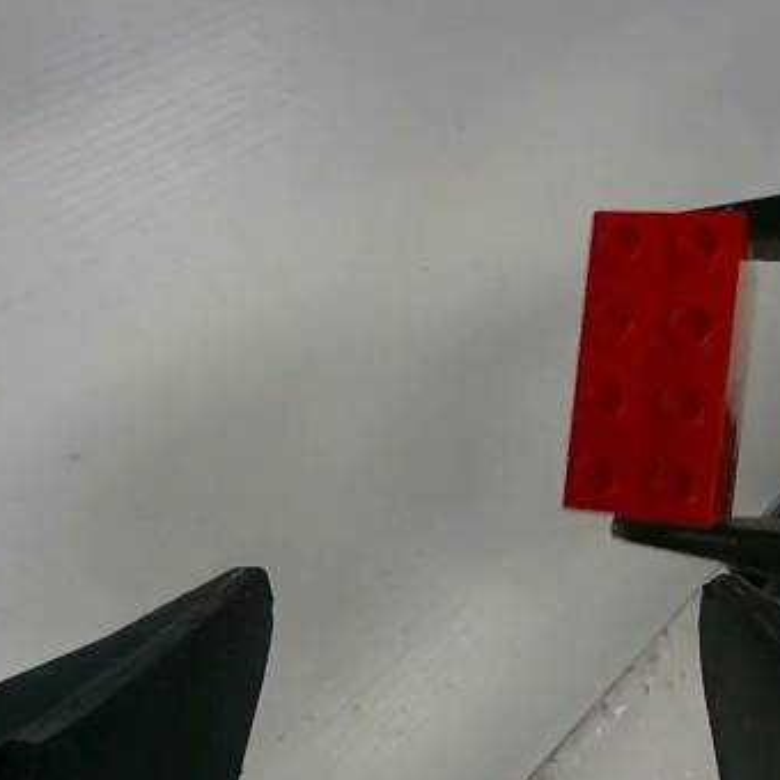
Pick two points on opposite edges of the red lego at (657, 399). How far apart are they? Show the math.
Real size ≈ 6.3 cm
Endpoints: (645, 519), (677, 213)
Size in the image = √((677 − 645)² + (519 − 213)²) = 308 px
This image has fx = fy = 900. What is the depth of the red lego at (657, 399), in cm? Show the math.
Distance = focal length × real size ÷ size in the image = 900 × 6.3 ÷ 308 = 18.4 cm
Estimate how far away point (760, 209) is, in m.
0.200
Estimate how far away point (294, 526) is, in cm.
35.4
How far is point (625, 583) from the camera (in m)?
0.482
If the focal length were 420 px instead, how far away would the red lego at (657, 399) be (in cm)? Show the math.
Distance = focal length × real size ÷ size in the image = 420 × 6.3 ÷ 308 = 8.6 cm
